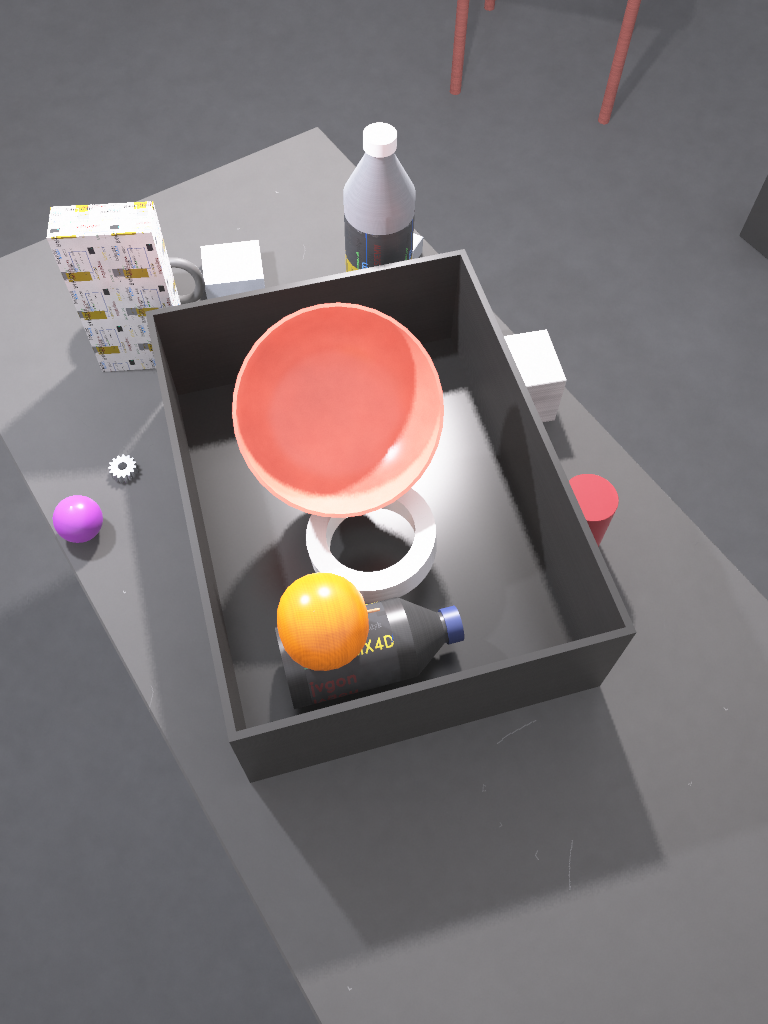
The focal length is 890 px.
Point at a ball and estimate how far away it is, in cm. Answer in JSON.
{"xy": [77, 519], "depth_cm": 77.9}
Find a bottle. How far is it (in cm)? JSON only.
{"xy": [378, 204], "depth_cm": 81.1}
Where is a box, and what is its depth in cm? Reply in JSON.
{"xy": [114, 276], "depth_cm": 79.8}
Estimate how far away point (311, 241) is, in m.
1.005
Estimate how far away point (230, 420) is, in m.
0.878
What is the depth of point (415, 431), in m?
0.758
